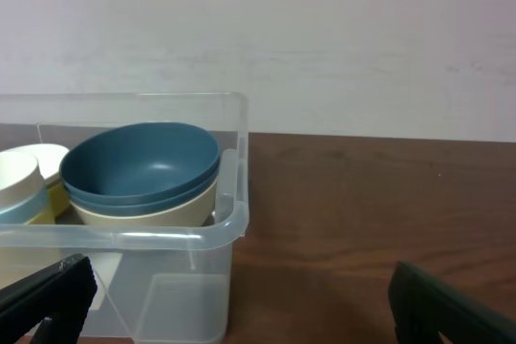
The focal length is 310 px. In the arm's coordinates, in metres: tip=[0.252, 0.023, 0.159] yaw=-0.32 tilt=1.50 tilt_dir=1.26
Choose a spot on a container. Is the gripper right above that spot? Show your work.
Container: pixel (231, 225)
Going straight down, the gripper lands: below the image
Gap right in the image ≈ -0.006 m
Gap up in the image ≈ 0.065 m
Image right, in the arm's axes = (cos(yaw), sin(yaw)) = (cos(-0.32), sin(-0.32)) = (0.949, -0.315)
Image up, in the arm's axes = (-sin(yaw), cos(yaw)) = (0.315, 0.949)
Move = gap right × image right + gap up × image up = -0.006 × (0.949, -0.315) + 0.065 × (0.315, 0.949) = (0.015, 0.064) m
Goal = tip + move = (0.252, 0.023) + (0.015, 0.064) = (0.267, 0.087) m
Length of the move = √(0.015² + 0.064²) = 0.066 m
Lined up (within 0.02 m)? 0.066 ≥ 0.02, so no
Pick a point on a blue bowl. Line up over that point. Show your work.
Blue bowl: pixel (140, 167)
Going straight down, the gripper lands: below the image
Gap right in the image ≈ -0.135 m
Gap up in the image ≈ 0.286 m
Image right, in the arm's axes = (cos(yaw), sin(yaw)) = (cos(-0.32), sin(-0.32)) = (0.949, -0.315)
Image up, in the arm's axes = (-sin(yaw), cos(yaw)) = (0.315, 0.949)
Move = gap right × image right + gap up × image up = -0.135 × (0.949, -0.315) + 0.286 × (0.315, 0.949) = (-0.038, 0.314) m
Goal = tip + move = (0.252, 0.023) + (-0.038, 0.314) = (0.214, 0.337) m
Length of the move = √((-0.038)² + 0.314²) = 0.316 m
Lined up before moving (within 0.02 m)? 0.316 ≥ 0.02, so no
